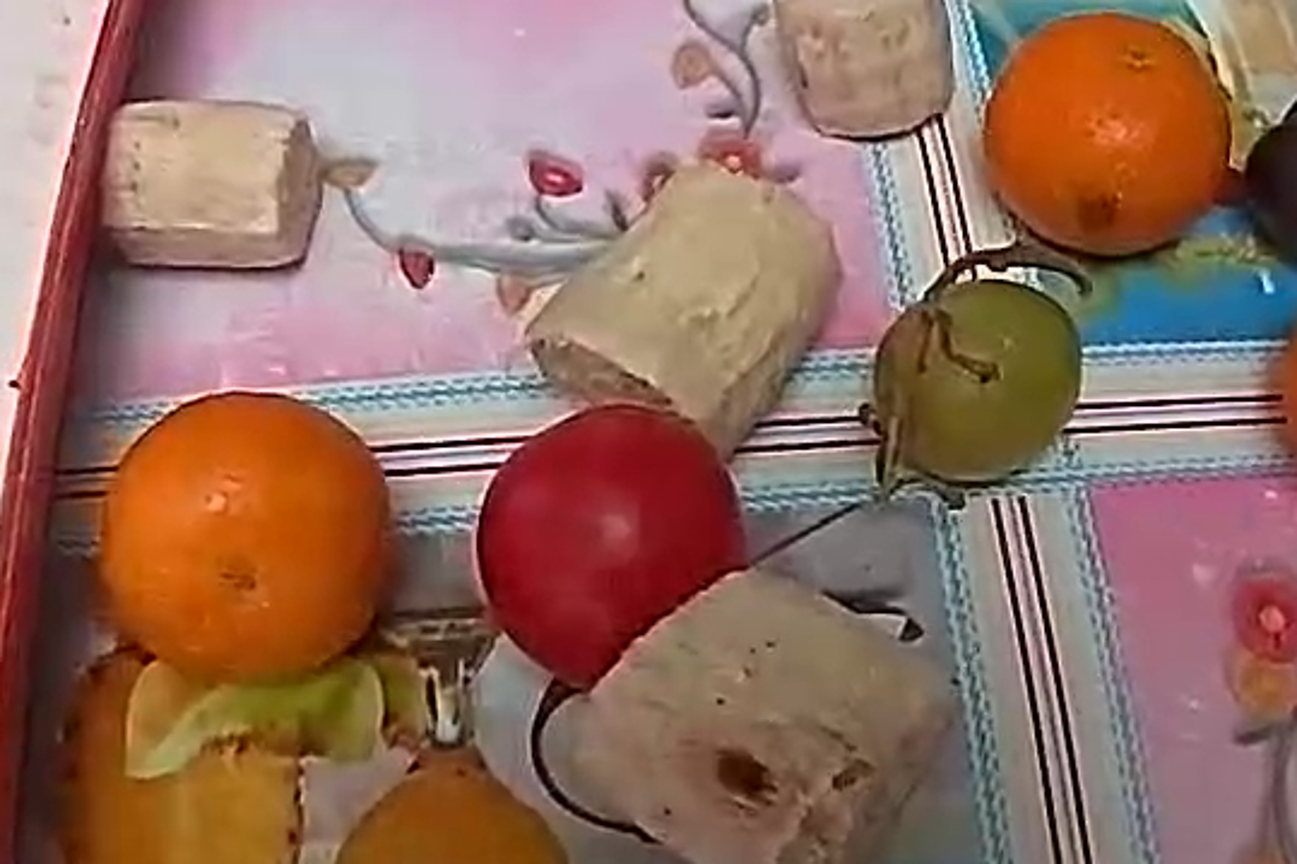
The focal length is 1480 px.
(1) Measure the width of the green grape from the image.
Solution: 27 mm
(2) what depth is the green grape at
Solution: 180 mm
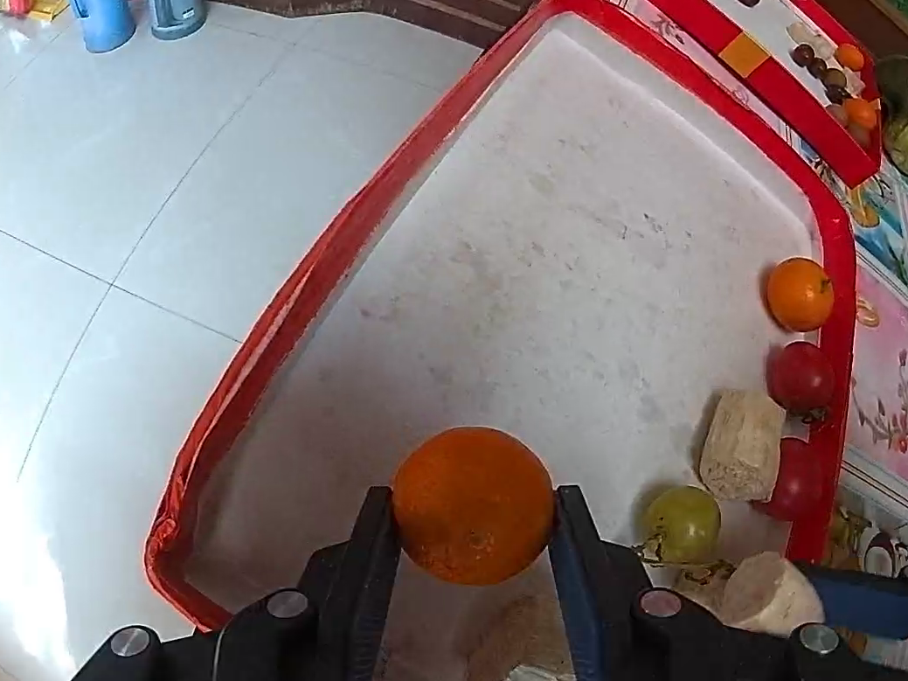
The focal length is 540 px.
(3) Measure the width of the orange at (x=472, y=496) from the image.
Solution: 33 mm
(4) what depth is the red-rimmed tray at (x=550, y=267) at
Solution: 191 mm
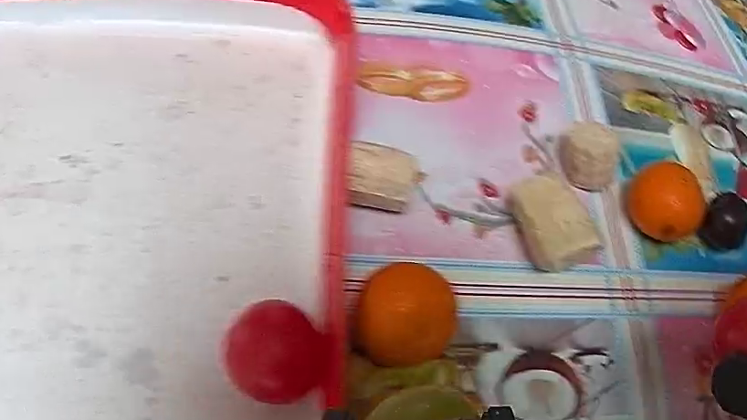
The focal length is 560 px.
(5) Measure the width of the tan chunk at (x=552, y=221) from the image.
Solution: 27 mm
(6) what depth is the tan chunk at (x=552, y=221) at
Solution: 209 mm
